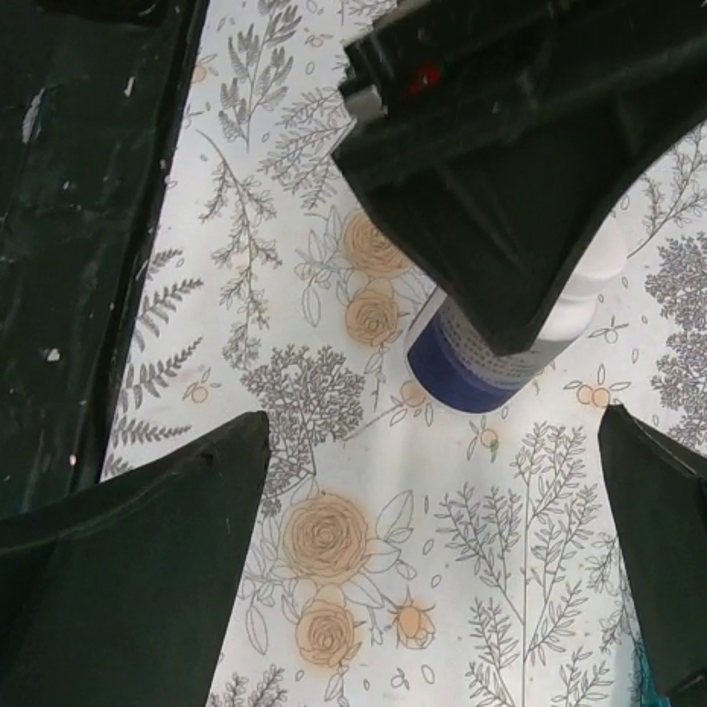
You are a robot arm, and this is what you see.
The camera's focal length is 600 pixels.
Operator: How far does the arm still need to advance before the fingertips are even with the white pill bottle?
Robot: Approx. 5.1 cm.
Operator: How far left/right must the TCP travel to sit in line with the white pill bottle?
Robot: 0.5 cm to the right.
